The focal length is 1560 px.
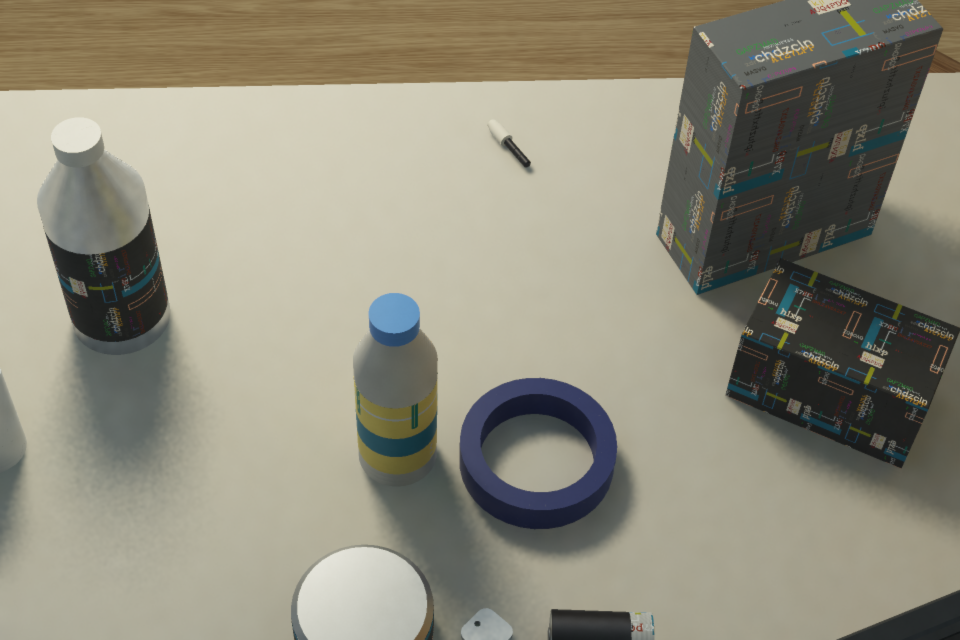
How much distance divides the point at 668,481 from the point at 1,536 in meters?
0.429

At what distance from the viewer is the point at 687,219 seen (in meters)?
1.092

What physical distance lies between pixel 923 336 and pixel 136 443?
521 mm

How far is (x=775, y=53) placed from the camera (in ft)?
3.207

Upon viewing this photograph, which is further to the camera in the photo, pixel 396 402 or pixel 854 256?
pixel 854 256

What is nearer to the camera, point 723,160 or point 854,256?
point 723,160

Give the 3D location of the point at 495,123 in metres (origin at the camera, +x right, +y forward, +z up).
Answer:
(0.012, 1.204, 0.152)

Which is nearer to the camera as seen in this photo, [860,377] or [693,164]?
[860,377]

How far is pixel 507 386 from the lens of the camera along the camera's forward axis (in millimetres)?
1036

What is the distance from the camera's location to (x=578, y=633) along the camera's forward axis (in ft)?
3.015

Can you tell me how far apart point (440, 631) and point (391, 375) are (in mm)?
163

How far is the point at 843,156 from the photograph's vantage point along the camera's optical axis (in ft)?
3.482

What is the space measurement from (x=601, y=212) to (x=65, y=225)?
1.313 ft

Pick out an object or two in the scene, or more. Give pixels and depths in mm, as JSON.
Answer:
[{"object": "box", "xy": [789, 132], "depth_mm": 1013}]

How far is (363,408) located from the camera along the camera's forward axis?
958mm

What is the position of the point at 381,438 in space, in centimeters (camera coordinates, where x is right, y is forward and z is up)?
(-6.2, 97.2, -7.4)

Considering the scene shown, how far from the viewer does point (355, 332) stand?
3.576 ft

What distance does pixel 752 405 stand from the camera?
1.059 m
